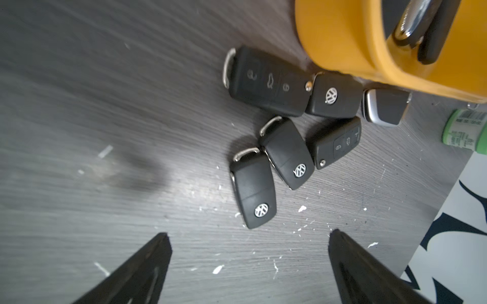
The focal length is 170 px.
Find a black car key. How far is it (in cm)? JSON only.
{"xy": [281, 141], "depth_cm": 13.6}
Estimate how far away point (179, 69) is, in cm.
10.5
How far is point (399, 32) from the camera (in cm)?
16.1
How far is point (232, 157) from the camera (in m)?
0.14
